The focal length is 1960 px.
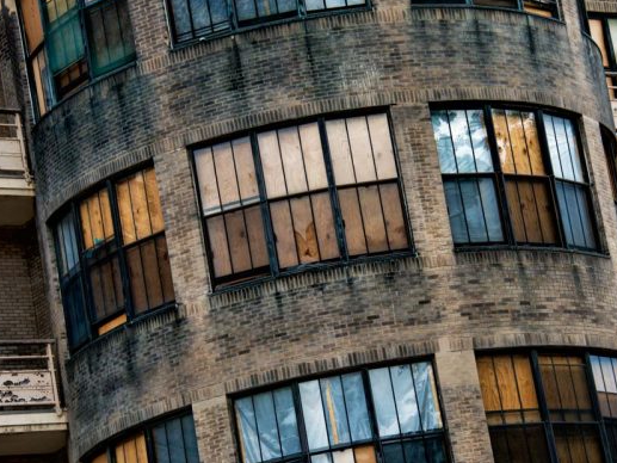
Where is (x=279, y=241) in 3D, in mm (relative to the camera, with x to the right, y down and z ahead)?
(-390, 138, 26758)

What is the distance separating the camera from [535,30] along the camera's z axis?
28457 millimetres

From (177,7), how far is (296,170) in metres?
3.24

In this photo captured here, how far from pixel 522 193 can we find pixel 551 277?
131 cm

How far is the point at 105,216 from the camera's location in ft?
93.2

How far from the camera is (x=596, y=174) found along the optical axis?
28346 millimetres

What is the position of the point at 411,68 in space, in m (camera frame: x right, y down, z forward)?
(1.43, -2.27, 27.37)

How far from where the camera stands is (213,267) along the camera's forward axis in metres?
27.1

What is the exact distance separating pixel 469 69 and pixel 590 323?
395cm

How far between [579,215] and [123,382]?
6885 mm

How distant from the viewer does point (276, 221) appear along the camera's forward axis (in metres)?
26.8

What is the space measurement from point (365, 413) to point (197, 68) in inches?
221

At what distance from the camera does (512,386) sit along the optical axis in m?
26.1

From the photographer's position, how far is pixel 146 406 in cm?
2712

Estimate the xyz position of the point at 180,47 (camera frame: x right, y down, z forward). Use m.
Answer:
(-1.82, -2.63, 28.04)

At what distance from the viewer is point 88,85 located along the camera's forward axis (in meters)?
28.9

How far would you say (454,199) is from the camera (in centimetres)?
2698

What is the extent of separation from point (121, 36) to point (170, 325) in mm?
4519
